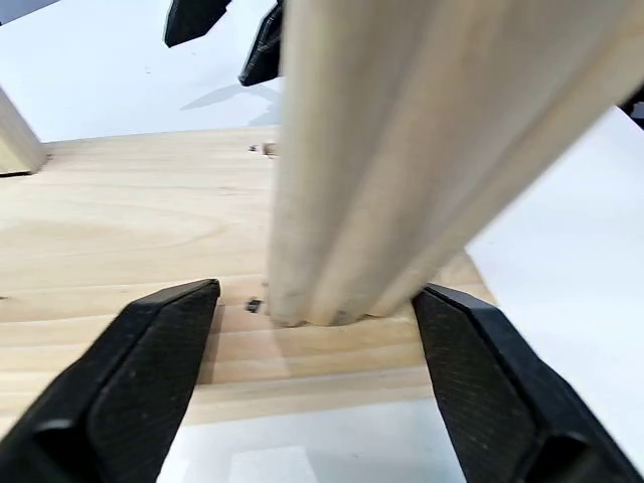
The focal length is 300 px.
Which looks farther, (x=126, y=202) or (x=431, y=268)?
(x=126, y=202)

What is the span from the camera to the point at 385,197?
0.193 ft

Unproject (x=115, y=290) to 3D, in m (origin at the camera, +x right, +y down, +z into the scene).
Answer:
(-0.066, 0.008, 0.098)

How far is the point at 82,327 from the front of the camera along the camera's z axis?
9.1 cm

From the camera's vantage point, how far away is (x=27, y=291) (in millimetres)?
97

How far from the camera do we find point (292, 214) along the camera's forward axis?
0.064 metres

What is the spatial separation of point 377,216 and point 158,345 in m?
0.053

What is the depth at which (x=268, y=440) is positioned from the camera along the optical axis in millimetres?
96

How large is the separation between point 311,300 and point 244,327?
0.026 meters

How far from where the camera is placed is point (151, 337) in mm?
62

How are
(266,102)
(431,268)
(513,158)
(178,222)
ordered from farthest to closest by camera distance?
(266,102) > (178,222) > (431,268) > (513,158)

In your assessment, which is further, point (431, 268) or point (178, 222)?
point (178, 222)

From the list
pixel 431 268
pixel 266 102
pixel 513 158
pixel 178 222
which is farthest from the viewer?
pixel 266 102

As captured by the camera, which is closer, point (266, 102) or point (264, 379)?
point (264, 379)

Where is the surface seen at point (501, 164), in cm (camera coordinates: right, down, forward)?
(3.3, -1.8, 5.6)

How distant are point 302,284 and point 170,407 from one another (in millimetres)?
41

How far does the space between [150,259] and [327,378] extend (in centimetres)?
7.2

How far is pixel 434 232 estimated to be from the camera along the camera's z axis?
0.229 ft

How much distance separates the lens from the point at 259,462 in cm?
9.1

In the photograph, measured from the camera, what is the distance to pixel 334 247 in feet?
0.234

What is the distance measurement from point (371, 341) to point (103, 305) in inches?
3.29

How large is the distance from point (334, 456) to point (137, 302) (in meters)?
0.071

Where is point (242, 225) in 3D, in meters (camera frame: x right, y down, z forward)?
(-0.030, -0.014, 0.114)
